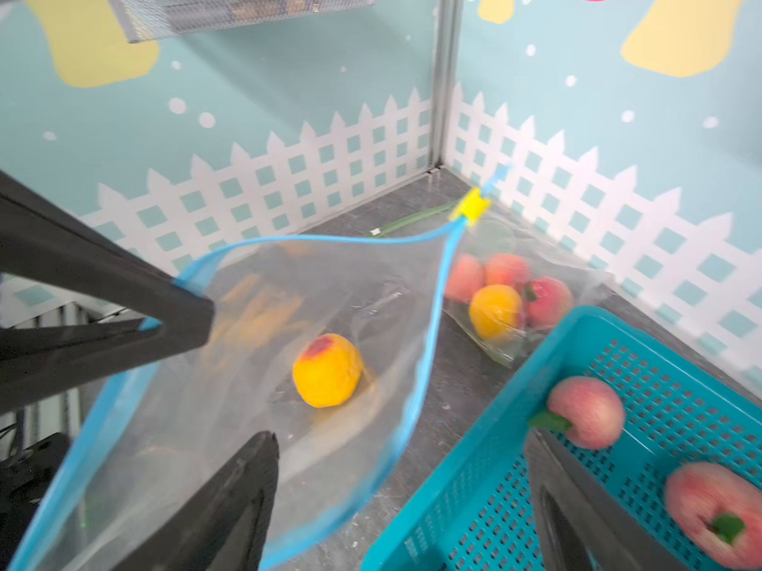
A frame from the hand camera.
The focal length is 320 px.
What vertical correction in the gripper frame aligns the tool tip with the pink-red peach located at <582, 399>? 6.9 inches down
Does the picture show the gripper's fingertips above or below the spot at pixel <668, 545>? above
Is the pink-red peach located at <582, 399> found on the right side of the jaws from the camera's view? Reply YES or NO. YES
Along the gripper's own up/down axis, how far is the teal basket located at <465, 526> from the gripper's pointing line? 10.6 inches down
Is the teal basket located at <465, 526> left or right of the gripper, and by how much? 2.6 inches to the right
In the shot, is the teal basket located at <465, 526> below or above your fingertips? below
